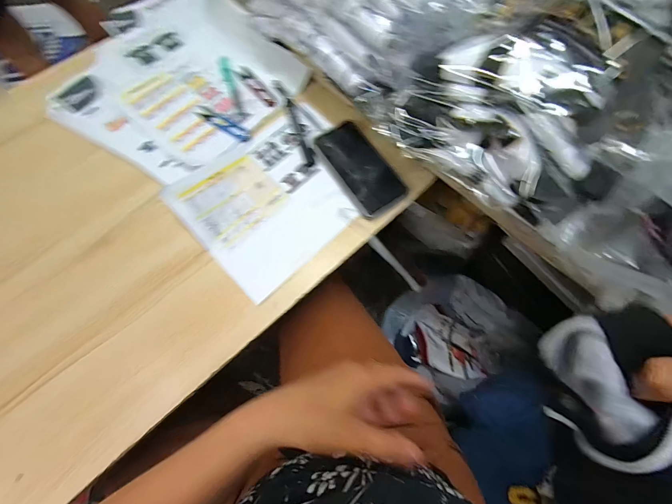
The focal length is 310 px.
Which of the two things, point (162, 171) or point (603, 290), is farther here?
point (162, 171)

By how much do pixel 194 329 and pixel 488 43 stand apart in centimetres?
48.4

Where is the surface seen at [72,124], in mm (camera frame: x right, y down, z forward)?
(-431, -209, 503)

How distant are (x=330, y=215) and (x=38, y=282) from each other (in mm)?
408

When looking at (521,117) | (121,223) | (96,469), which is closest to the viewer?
(521,117)

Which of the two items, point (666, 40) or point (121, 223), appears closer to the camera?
point (666, 40)

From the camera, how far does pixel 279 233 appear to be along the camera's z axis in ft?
1.479

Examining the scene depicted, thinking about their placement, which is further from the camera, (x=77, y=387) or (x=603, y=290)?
(x=77, y=387)

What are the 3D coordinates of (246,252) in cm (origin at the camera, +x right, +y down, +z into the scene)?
(-12.8, 0.1, 43.8)

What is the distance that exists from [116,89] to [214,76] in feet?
0.519

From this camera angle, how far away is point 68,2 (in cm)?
101.3

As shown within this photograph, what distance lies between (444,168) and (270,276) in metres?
0.271

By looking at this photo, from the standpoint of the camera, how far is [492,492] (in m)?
0.517

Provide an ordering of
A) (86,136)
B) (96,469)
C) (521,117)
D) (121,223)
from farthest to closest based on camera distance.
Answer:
(86,136)
(121,223)
(96,469)
(521,117)

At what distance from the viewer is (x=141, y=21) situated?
57.6 cm

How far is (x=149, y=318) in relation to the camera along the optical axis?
1.357 feet

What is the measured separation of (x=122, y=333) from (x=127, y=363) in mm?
41

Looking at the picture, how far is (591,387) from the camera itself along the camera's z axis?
176mm

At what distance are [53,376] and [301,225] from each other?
0.365m

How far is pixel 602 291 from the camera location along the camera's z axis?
32.9 centimetres

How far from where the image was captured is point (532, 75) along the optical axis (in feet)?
0.980

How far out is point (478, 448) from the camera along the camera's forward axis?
1.856 ft

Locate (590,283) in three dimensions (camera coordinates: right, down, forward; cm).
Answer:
(28.1, 3.5, 33.9)
